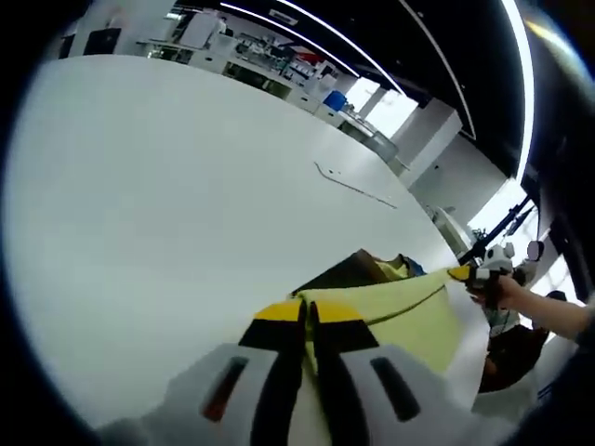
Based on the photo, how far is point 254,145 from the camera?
302 mm

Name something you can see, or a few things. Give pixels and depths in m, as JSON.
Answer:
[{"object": "yellow garment", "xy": [409, 311], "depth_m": 0.200}, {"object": "white table", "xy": [167, 204], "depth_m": 0.140}]

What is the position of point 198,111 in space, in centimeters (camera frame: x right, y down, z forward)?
(-19.7, -19.9, 28.2)

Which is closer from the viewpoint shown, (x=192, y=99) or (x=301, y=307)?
(x=301, y=307)

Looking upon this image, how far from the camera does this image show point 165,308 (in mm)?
91

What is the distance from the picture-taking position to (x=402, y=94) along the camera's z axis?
456.4 cm

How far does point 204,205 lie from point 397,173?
3.931 meters

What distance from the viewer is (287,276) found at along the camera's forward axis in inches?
6.59

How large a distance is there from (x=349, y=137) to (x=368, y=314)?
931 mm

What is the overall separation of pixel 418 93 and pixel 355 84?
108.61 inches

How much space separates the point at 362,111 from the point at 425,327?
676.0cm

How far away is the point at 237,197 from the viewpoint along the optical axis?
0.653 ft

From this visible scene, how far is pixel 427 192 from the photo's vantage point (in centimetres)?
427.7

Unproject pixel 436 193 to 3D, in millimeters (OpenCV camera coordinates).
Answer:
(3253, -635, 4082)

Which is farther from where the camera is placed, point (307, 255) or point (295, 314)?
point (307, 255)

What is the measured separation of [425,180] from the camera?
4.322 m

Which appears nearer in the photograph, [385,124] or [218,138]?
[218,138]

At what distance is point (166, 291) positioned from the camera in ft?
0.325
